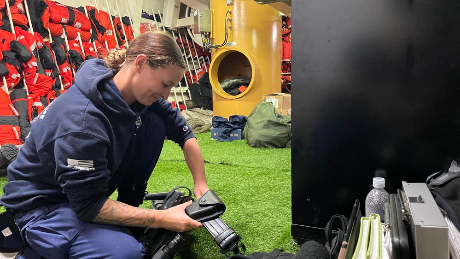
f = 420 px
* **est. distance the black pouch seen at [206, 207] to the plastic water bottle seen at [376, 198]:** 2 ft.
